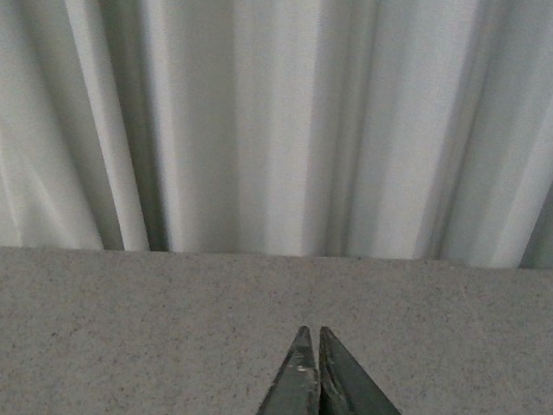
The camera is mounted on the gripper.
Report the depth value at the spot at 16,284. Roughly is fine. That's 0.49 meters.
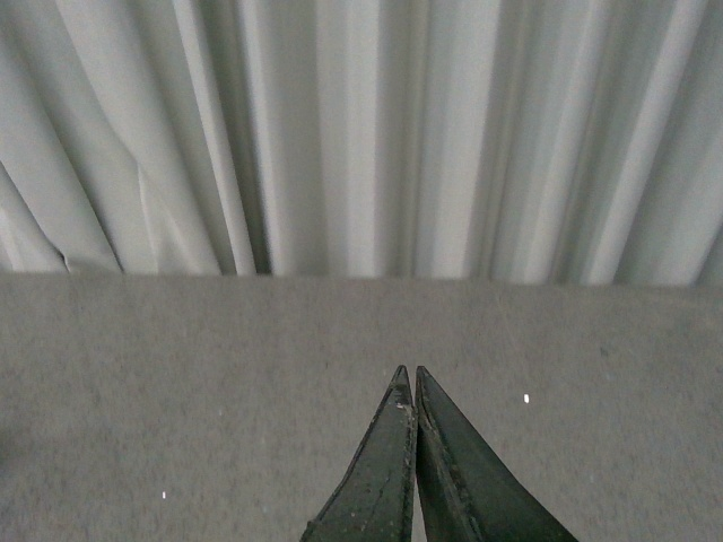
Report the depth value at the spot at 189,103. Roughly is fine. That's 0.57 meters.
